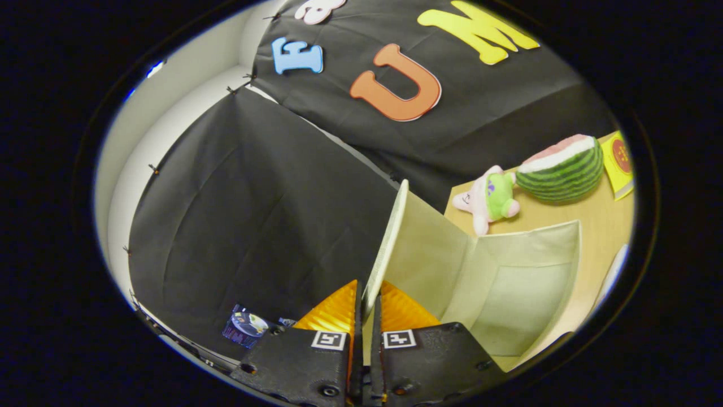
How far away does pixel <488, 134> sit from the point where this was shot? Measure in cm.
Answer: 48.3 cm
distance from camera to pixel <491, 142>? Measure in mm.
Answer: 503 mm
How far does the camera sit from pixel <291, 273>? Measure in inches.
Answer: 26.6 in
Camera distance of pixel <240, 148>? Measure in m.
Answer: 0.650 m
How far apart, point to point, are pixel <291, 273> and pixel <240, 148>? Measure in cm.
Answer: 68.2 cm
